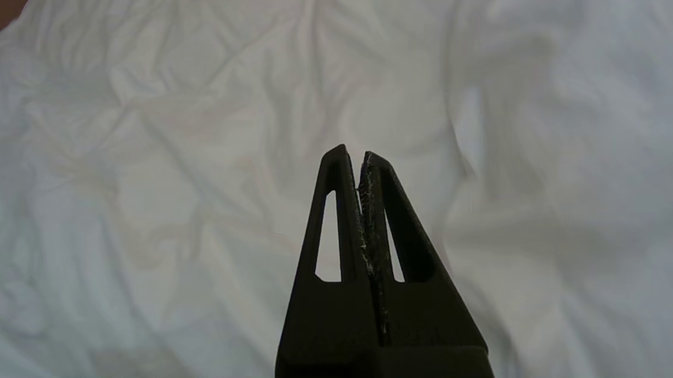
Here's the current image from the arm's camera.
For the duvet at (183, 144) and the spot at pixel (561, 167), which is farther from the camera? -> The duvet at (183, 144) is more distant.
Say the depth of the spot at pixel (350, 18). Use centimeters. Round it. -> It's about 53 centimeters away.
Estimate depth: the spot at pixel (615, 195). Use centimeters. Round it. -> The camera is 26 centimeters from the spot at pixel (615, 195).
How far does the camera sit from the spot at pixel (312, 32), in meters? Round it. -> Estimated at 0.56 meters.
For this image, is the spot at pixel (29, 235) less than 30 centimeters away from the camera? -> no
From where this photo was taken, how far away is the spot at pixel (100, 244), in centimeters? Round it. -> Close to 43 centimeters.
